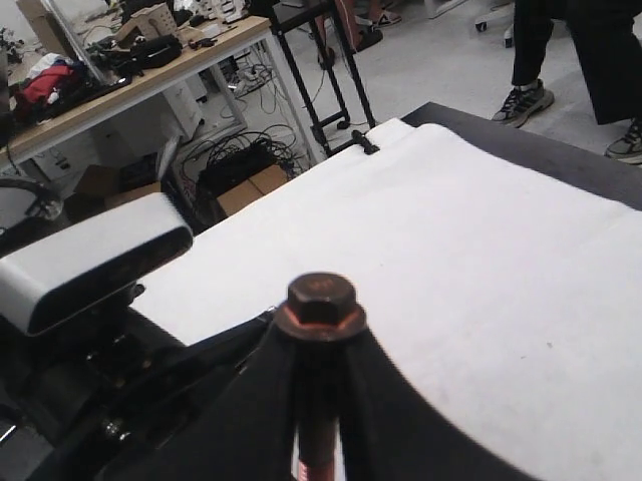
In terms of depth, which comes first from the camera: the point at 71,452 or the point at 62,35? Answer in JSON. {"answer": "point at 71,452"}
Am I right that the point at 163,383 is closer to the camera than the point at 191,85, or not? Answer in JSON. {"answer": true}
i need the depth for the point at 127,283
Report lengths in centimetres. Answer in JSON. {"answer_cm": 19.4}
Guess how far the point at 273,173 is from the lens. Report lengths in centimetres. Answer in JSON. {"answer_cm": 200.2}
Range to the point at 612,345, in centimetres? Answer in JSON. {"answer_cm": 38.6}
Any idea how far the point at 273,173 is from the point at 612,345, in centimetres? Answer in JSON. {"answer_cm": 169.5}
